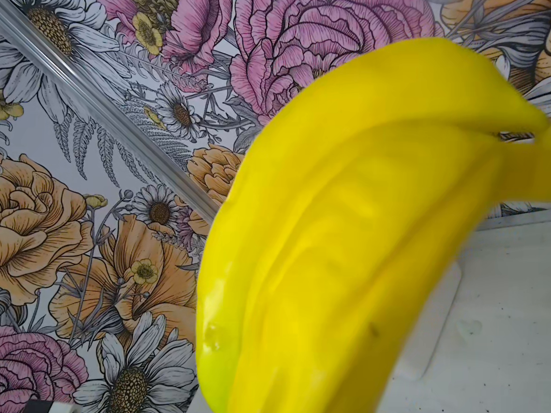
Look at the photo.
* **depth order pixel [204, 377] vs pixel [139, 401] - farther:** pixel [139, 401]
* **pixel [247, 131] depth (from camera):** 66.1 centimeters
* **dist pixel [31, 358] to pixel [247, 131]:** 57.1 centimeters
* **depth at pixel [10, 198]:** 61.7 centimeters
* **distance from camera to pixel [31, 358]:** 59.0 centimeters
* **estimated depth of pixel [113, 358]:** 67.5 centimeters
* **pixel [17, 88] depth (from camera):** 65.7 centimeters
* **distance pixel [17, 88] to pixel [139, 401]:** 65.0 centimeters
